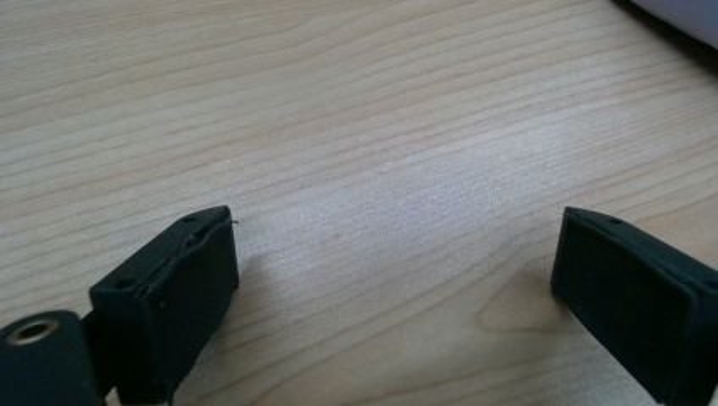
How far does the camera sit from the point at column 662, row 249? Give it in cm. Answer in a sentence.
From the lens, the point at column 662, row 249 is about 6.5 cm away.

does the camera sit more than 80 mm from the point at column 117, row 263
Yep

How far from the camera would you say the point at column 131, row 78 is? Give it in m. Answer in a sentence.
From where the picture was taken, the point at column 131, row 78 is about 0.136 m away.

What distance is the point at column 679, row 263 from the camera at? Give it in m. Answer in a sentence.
The point at column 679, row 263 sits 0.061 m from the camera.

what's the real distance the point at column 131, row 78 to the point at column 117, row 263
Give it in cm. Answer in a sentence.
The point at column 131, row 78 and the point at column 117, row 263 sit about 7.3 cm from each other.

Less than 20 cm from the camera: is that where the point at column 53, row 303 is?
Yep

